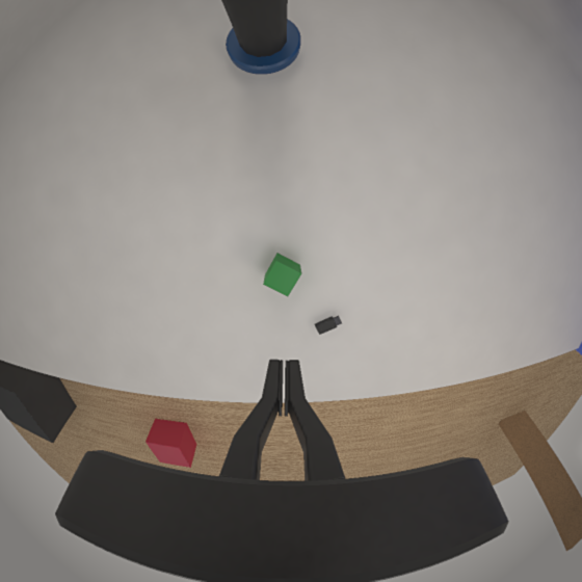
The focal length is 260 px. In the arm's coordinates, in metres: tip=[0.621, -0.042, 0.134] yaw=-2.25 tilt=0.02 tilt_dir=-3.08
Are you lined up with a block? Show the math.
Block: at (282, 274)
Going straight down, the gripper lands at: (284, 266)
Offset right in the image ~ -0.003 m
Offset up in the image ~ -0.011 m
Image right, in the arm's axes = (cos(yaw), sin(yaw)) = (cos(-2.25), sin(-2.25)) = (-0.628, -0.778)
Image up, in the arm's axes = (-sin(yaw), cos(yaw)) = (0.778, -0.628)
Move = offset right * image right + offset up * image up = -0.003 * (-0.628, -0.778) + (-0.011) * (0.778, -0.628) = (-0.007, 0.009) m
Target = tip + move = (0.621, -0.042) + (-0.007, 0.009) = (0.614, -0.033) m
Distance to move = sqrt((-0.007)**2 + 0.009**2) = 0.011 m
Lined up (within 0.02 m)? 0.011 < 0.02, so yes
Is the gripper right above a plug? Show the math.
Plug: at (327, 324)
Going straight down, the gripper lands at: (284, 266)
Offset right in the image ~ 0.064 m
Offset up in the image ~ -0.096 m
Image right, in the arm's axes = (cos(yaw), sin(yaw)) = (cos(-2.25), sin(-2.25)) = (-0.628, -0.778)
Image up, in the arm's axes = (-sin(yaw), cos(yaw)) = (0.778, -0.628)
Move = offset right * image right + offset up * image up = 0.064 * (-0.628, -0.778) + (-0.096) * (0.778, -0.628) = (-0.115, 0.010) m
Target = tip + move = (0.621, -0.042) + (-0.115, 0.010) = (0.506, -0.032) m
Distance to move = sqrt((-0.115)**2 + 0.010**2) = 0.115 m
Lined up (within 0.02 m)? 0.115 >= 0.02, so no
